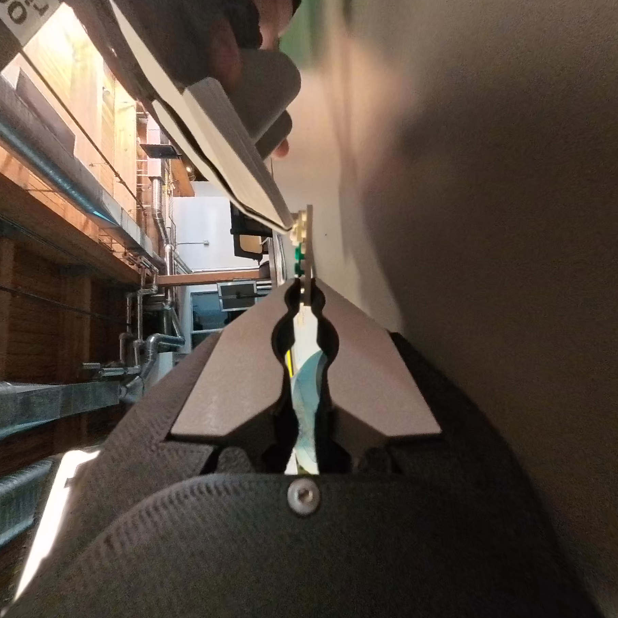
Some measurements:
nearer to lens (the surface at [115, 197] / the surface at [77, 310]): the surface at [77, 310]
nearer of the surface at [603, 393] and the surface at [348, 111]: the surface at [603, 393]
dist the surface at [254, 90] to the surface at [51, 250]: 4.425m
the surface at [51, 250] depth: 3.271m
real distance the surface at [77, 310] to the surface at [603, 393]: 4.455m
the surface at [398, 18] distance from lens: 0.095m
